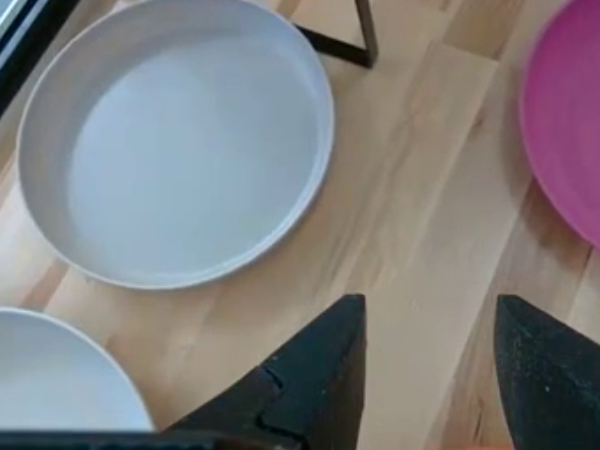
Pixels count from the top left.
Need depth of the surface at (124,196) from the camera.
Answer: 35.9 cm
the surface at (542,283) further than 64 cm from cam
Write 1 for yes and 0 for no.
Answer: 0
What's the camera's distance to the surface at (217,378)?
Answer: 31.6 cm
